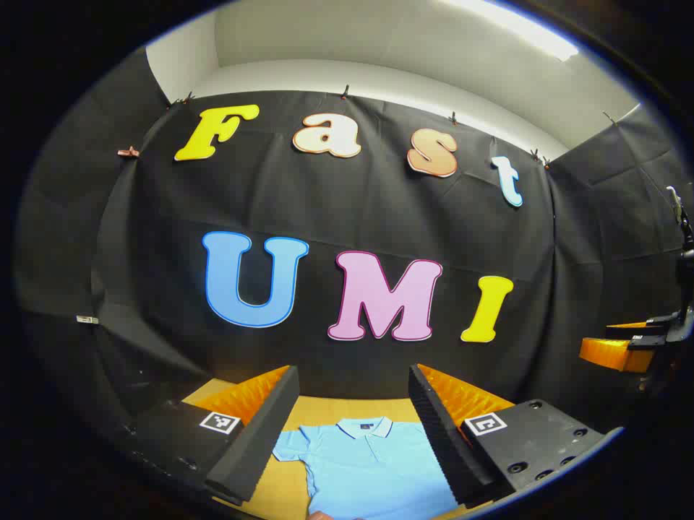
- camera-to-surface at x=504, y=179 distance: 29.9 in
- camera depth of the surface at x=367, y=132: 29.6 in
- viewer distance to the surface at x=482, y=154: 30.2 in
